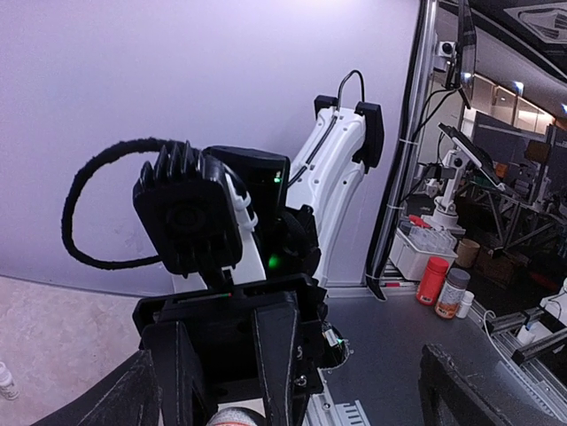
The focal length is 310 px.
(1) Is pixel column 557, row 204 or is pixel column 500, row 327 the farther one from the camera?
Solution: pixel column 557, row 204
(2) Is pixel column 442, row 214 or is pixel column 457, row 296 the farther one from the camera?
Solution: pixel column 442, row 214
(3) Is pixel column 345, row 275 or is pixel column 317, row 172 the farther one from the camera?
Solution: pixel column 345, row 275
